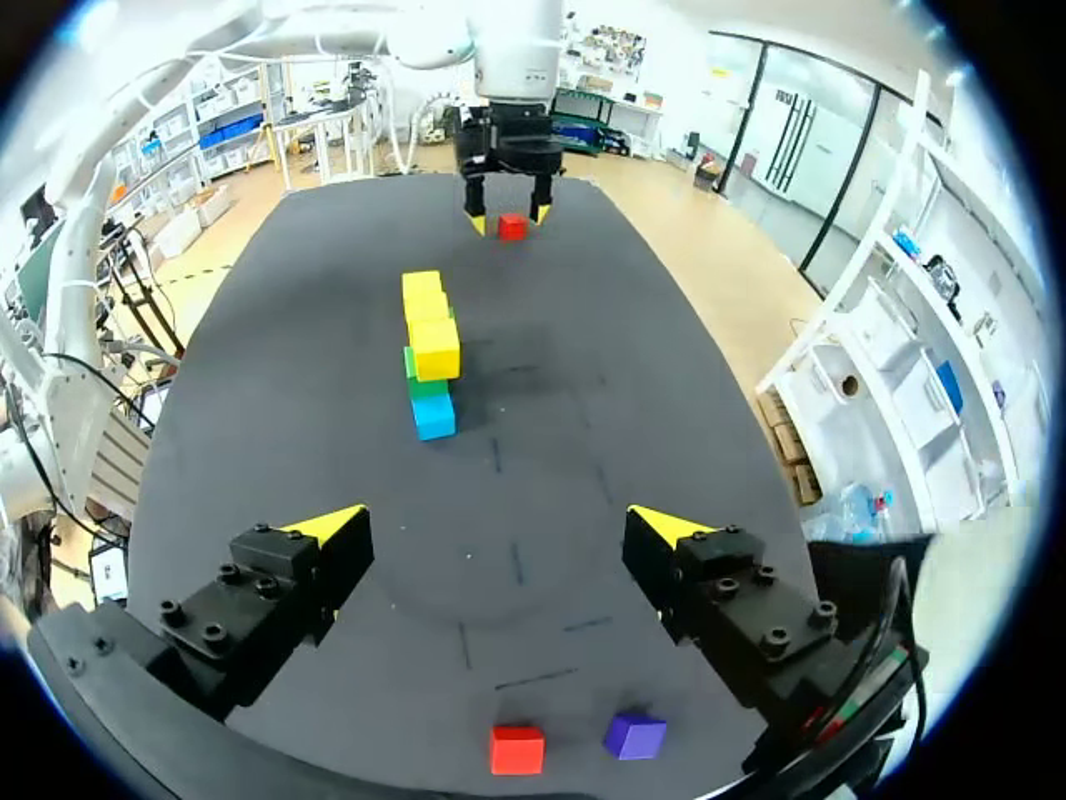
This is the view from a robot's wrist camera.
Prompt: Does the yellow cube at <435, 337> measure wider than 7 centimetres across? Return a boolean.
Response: False

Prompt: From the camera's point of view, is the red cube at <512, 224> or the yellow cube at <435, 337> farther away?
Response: The red cube is farther.

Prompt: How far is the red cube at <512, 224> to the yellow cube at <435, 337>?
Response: Estimated: 12.2 inches.

